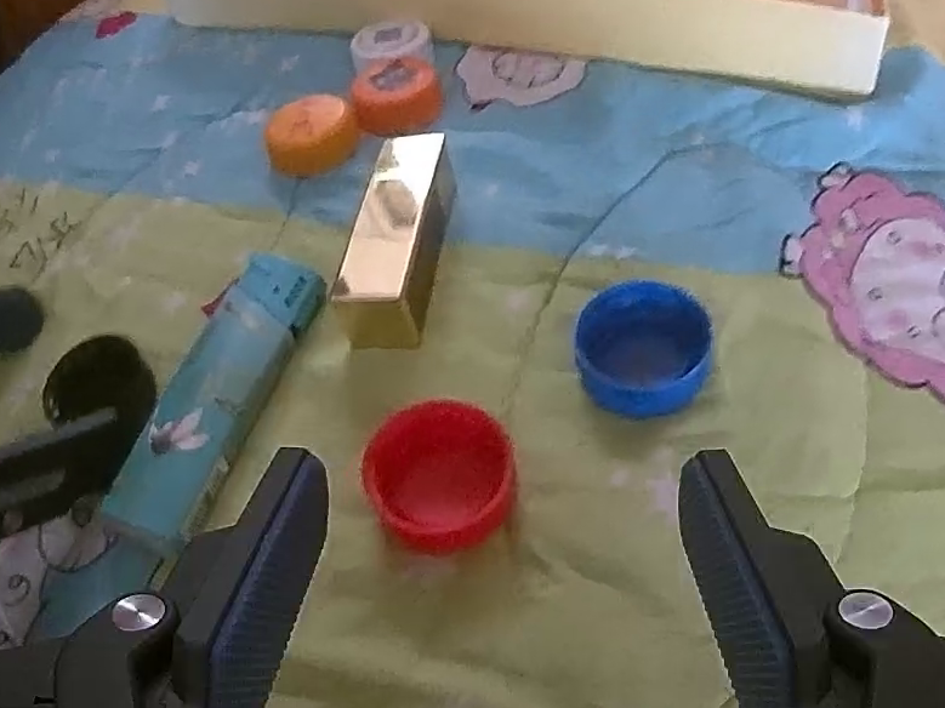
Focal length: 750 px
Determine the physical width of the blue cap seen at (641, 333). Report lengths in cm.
3.0cm
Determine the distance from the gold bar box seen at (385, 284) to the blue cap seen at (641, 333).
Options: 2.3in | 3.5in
2.3in
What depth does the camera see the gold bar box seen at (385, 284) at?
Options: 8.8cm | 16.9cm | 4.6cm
16.9cm
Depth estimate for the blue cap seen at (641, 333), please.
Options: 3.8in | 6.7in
6.7in
